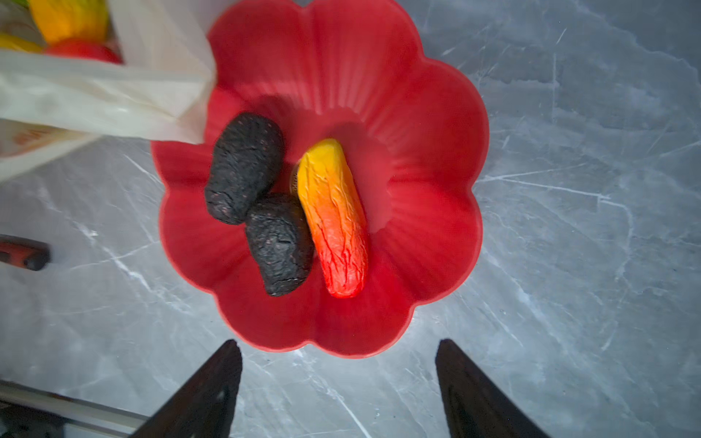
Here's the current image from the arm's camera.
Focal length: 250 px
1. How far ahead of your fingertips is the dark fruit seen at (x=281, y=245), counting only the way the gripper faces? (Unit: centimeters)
9.2 cm
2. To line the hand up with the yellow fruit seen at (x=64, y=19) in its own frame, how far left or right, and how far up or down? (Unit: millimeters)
left by 228 mm, then up by 130 mm
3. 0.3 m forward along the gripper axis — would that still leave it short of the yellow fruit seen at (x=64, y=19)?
no
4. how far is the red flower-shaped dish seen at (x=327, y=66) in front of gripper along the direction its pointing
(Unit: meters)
0.162 m
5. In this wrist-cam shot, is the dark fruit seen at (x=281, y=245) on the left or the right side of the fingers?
left
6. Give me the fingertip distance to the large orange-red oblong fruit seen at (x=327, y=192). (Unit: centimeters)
11.5 cm
